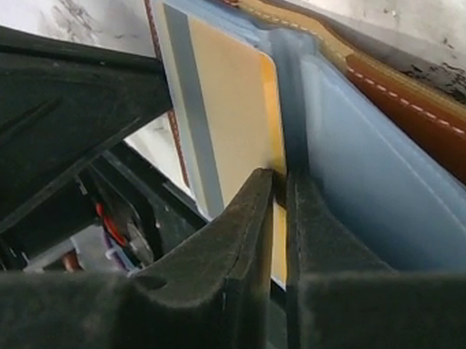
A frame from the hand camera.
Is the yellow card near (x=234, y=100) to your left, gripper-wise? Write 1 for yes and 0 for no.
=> 1
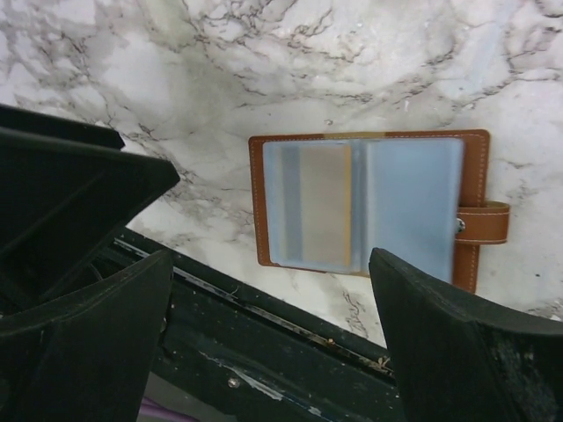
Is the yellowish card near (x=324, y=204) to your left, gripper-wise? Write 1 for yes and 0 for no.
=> 0
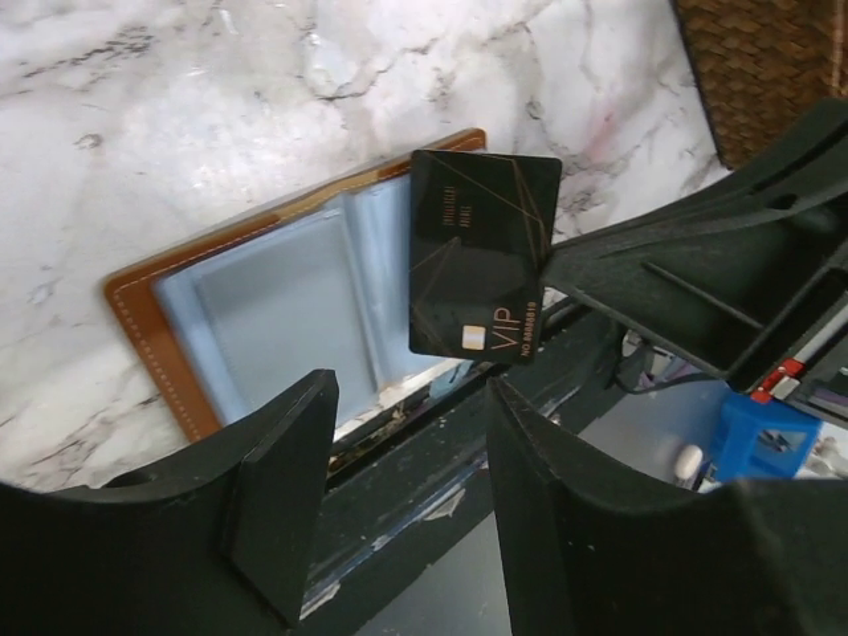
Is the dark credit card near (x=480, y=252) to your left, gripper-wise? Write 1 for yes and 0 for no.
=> 0
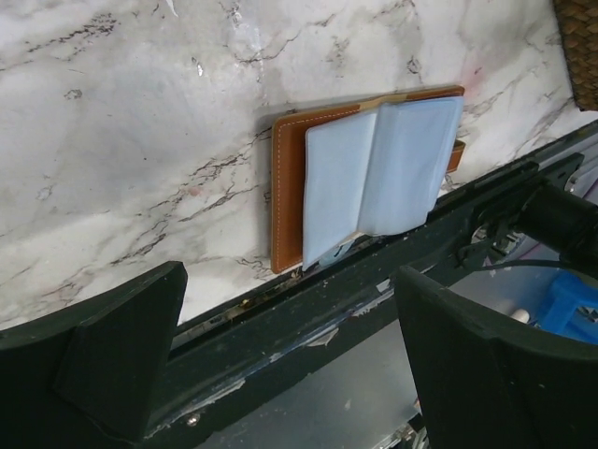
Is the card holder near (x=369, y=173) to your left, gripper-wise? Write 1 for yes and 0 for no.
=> 0
